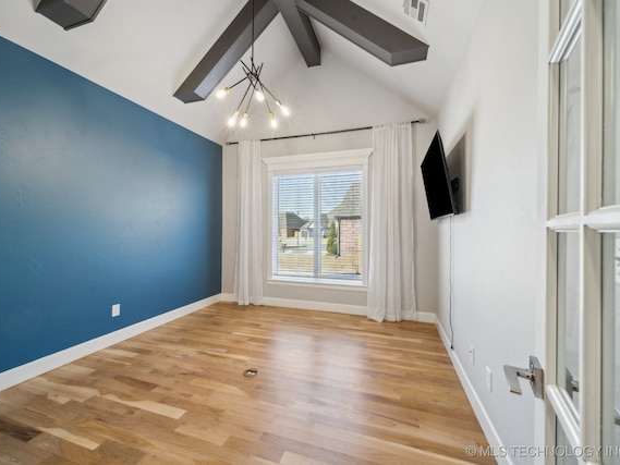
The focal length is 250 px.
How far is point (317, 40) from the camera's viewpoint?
351cm

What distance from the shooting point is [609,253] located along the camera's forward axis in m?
0.41

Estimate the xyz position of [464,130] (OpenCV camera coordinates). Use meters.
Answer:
(1.24, -0.82, 1.96)

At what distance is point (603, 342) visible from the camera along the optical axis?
0.42m

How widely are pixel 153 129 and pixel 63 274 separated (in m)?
1.92

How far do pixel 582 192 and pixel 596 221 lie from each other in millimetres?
76

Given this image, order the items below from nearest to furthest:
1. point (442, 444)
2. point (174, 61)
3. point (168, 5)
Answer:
point (442, 444) → point (168, 5) → point (174, 61)

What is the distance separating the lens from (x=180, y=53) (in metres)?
2.81

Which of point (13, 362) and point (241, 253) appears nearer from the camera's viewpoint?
point (13, 362)

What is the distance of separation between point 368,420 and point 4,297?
2.89m

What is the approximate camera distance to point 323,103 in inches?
148

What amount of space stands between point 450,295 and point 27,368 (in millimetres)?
3772

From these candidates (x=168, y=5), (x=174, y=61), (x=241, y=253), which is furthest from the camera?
(x=241, y=253)

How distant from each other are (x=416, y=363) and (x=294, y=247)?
241 centimetres

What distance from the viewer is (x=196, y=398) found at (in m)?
1.86

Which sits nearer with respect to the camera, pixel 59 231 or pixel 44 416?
pixel 44 416

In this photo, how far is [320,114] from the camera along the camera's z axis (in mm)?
3762

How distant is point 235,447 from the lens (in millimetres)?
1441

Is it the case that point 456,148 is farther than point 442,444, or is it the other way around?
point 456,148

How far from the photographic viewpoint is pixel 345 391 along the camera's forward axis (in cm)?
191

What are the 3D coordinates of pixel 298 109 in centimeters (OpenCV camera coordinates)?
(-18, -191, 388)

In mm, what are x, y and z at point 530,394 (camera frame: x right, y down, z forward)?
(925, 680, 1027)

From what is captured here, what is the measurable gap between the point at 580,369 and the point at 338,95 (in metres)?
3.96
